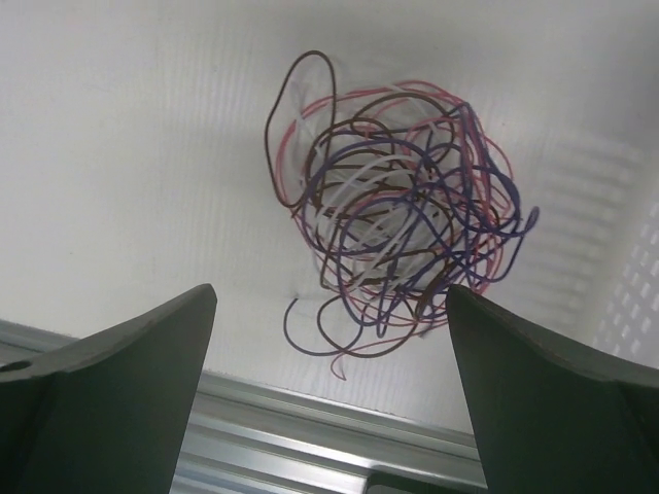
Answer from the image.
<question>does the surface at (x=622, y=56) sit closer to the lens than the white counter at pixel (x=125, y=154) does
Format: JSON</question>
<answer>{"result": true}</answer>
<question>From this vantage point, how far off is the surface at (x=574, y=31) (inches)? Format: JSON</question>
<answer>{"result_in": 8.1}</answer>
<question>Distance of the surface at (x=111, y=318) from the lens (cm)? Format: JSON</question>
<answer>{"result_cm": 28.0}</answer>
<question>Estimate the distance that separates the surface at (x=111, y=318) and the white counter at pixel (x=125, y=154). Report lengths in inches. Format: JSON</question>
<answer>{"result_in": 4.6}</answer>
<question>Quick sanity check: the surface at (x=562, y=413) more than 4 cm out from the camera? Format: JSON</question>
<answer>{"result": true}</answer>
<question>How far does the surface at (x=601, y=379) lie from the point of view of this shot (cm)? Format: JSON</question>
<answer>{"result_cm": 6.6}</answer>
